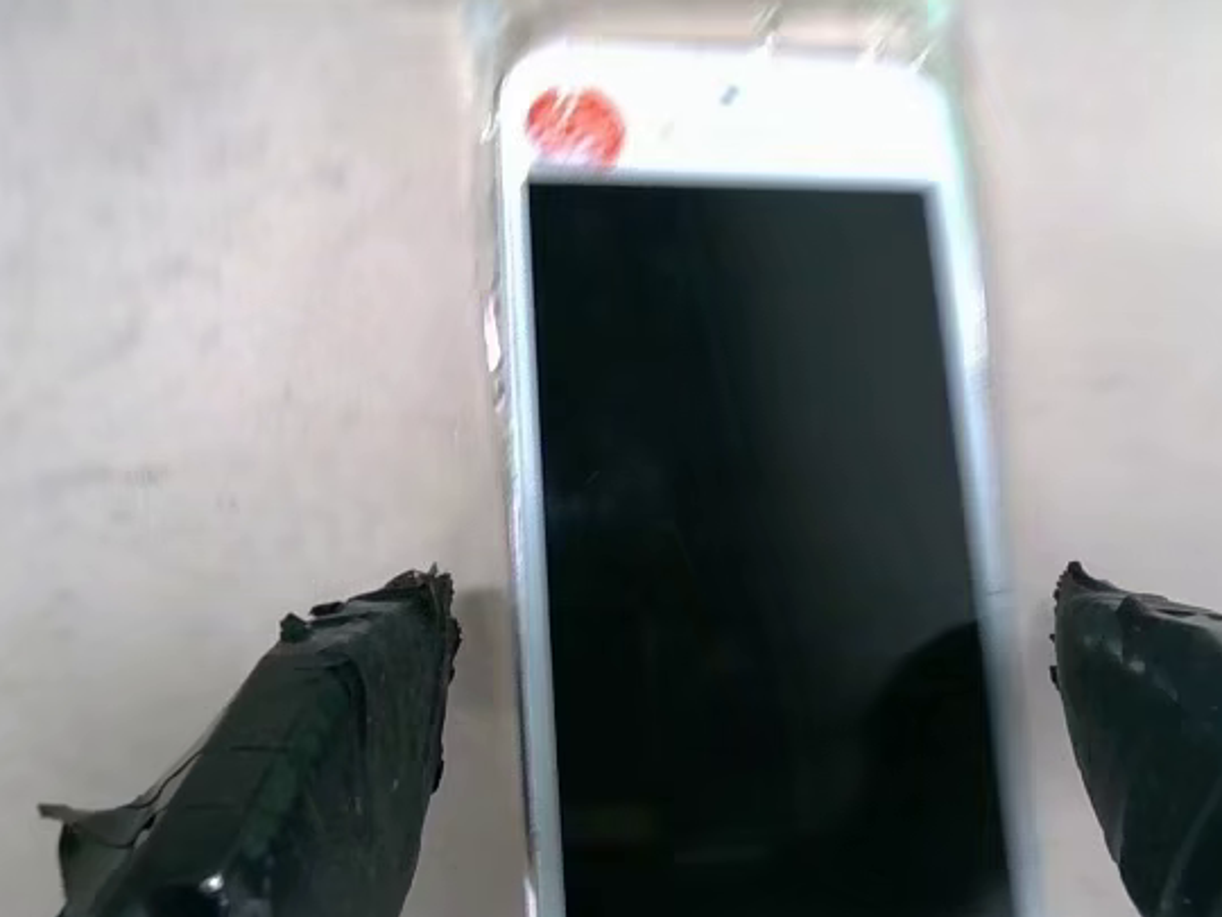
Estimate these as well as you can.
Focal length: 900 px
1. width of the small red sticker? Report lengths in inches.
0.5 in
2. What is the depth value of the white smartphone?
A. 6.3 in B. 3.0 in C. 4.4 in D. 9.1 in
C
